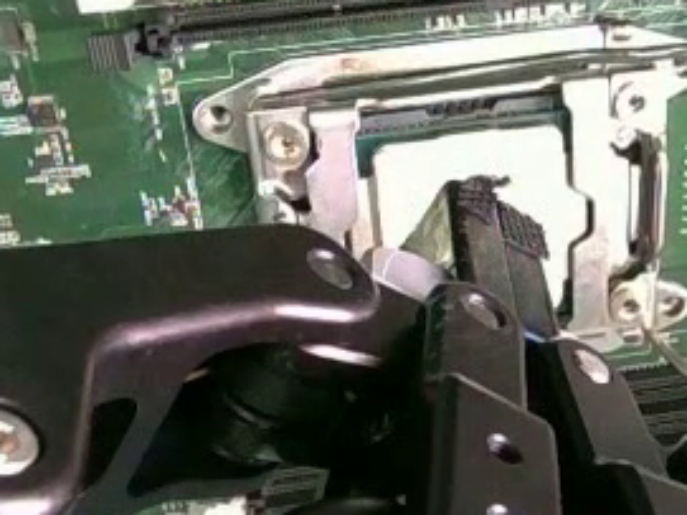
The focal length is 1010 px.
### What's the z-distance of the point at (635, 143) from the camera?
That's 8.0 inches.

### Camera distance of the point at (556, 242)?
About 8.2 inches.

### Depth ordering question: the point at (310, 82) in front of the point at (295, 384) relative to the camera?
no

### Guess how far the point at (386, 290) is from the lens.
Estimated at 5.0 inches.

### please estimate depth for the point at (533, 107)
Somewhere near 7.8 inches.

